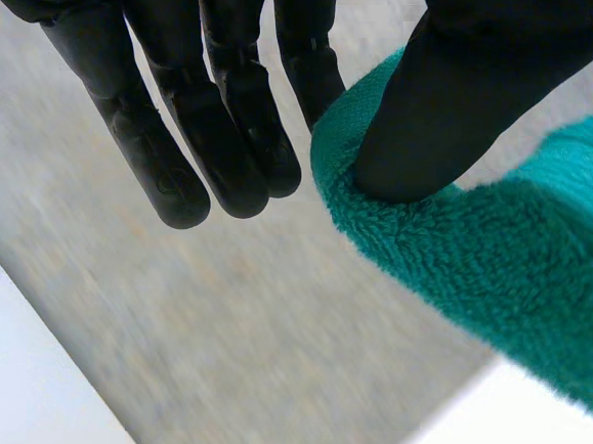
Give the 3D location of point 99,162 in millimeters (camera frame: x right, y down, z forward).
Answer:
(-348, -106, 702)

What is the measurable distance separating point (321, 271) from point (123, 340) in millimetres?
355

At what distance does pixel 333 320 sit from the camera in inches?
26.97

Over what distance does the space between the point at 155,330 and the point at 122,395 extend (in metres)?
0.12

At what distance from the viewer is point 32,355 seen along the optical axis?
23.48 inches

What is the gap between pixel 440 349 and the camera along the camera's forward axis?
26.96 inches

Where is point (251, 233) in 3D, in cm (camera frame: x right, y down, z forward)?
(-7.8, 2.0, 69.7)

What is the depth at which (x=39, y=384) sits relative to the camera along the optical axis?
566mm

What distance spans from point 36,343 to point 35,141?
349 mm

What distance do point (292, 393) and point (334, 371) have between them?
7.9 cm

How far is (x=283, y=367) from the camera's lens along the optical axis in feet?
2.21

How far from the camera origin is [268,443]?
0.66 meters

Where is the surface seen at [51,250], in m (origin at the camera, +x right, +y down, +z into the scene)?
(-0.425, 0.049, 0.686)

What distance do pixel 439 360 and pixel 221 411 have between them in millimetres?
377

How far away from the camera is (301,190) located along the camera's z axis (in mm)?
708

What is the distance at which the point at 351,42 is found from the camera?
2.427 ft

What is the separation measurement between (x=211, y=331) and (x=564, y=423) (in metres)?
0.51

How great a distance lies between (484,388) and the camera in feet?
2.11
